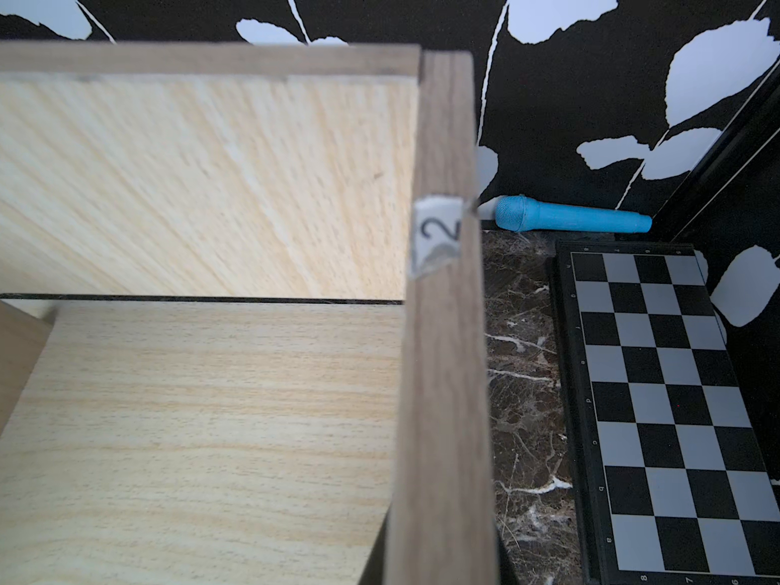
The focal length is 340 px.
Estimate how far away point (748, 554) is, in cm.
30.5
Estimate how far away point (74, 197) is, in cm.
9.9
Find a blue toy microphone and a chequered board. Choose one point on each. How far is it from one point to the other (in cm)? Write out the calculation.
Blue toy microphone: at (521, 212), depth ≈ 47.3 cm
Chequered board: at (692, 522), depth ≈ 31.4 cm
Gap across the image ≈ 33.4 cm
Depth gap = 47.3 − 31.4 = 15.9 cm
Distance = √(gap across the image² + depth gap²) = √(33.4² + 15.9²) = 37.0 cm
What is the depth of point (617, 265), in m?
0.428
